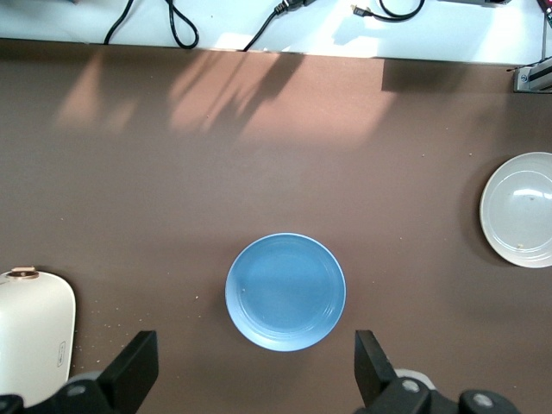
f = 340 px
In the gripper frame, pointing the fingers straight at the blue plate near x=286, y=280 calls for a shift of 2.3 cm right and 9.1 cm down.
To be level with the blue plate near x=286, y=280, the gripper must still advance 39.6 cm.
